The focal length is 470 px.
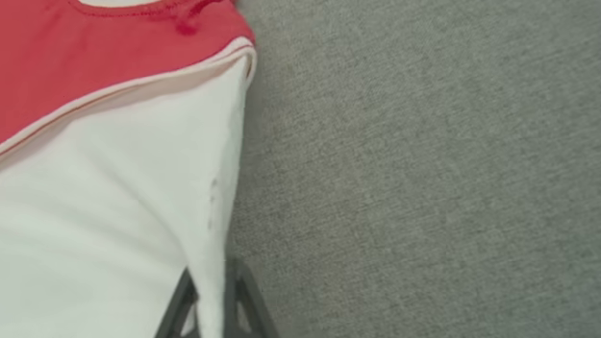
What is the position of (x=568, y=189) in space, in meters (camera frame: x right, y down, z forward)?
(0.075, 0.007, 0.153)

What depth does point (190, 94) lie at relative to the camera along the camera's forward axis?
174 mm

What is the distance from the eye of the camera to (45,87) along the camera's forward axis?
0.690ft

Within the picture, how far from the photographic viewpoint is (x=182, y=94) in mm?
174

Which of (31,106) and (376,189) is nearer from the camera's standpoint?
(376,189)

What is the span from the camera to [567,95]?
0.551ft

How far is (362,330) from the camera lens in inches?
5.52

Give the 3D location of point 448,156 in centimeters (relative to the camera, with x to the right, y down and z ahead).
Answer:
(4.5, -0.3, 16.3)

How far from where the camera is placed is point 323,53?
195mm

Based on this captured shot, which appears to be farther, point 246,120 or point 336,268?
point 246,120

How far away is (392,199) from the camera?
6.21 inches

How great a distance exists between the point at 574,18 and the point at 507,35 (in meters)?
0.021

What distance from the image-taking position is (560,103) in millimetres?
167

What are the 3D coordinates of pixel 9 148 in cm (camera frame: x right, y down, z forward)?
(-10.7, -0.9, 16.0)

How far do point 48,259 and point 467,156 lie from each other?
13.7cm

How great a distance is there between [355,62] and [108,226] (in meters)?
0.108

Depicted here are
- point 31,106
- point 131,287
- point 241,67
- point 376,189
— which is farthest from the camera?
point 31,106

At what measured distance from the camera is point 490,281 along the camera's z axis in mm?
143

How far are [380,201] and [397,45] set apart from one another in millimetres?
64

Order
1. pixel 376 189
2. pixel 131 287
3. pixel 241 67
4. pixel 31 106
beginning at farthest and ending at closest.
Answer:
pixel 31 106
pixel 241 67
pixel 376 189
pixel 131 287

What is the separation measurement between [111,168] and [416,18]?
126 mm

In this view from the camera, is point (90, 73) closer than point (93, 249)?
No

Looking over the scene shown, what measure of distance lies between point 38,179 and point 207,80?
2.80 inches
